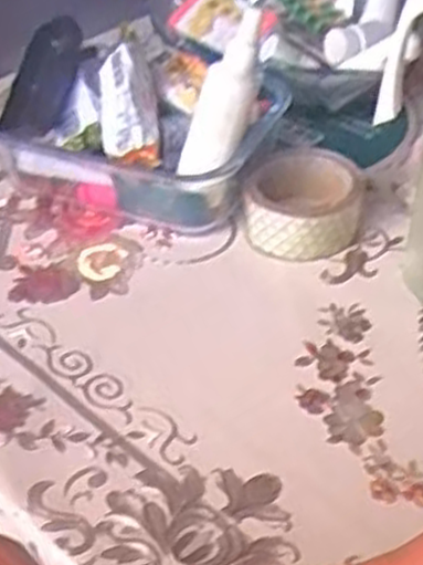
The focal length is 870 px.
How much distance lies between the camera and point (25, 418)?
509 mm

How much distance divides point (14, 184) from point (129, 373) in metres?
0.23

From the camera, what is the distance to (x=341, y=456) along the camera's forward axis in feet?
1.62

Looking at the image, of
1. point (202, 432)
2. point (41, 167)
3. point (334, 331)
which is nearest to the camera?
point (202, 432)

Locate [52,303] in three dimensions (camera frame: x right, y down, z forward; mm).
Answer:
(-110, 15, 597)

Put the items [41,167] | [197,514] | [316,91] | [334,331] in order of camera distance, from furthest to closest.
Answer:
[316,91] > [41,167] > [334,331] > [197,514]

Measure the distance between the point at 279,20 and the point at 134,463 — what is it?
41.4cm

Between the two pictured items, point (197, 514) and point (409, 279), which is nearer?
point (197, 514)

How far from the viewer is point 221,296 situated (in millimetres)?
595

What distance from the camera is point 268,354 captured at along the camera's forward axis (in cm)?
55.0

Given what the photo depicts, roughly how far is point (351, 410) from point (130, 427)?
0.433ft

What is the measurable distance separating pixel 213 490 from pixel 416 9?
29.1 centimetres

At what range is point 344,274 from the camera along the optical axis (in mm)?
618

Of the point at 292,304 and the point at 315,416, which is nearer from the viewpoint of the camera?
the point at 315,416

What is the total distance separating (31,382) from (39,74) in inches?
11.37

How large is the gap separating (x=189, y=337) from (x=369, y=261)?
15.1 centimetres

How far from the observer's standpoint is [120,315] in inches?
23.26

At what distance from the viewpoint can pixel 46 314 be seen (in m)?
0.59

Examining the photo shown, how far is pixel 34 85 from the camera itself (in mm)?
697

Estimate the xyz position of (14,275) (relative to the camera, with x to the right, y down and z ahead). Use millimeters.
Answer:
(-142, -4, 624)

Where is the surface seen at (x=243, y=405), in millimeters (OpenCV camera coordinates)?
(19, 74, 522)

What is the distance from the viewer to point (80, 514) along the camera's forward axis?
461mm

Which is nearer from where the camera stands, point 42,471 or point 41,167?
point 42,471
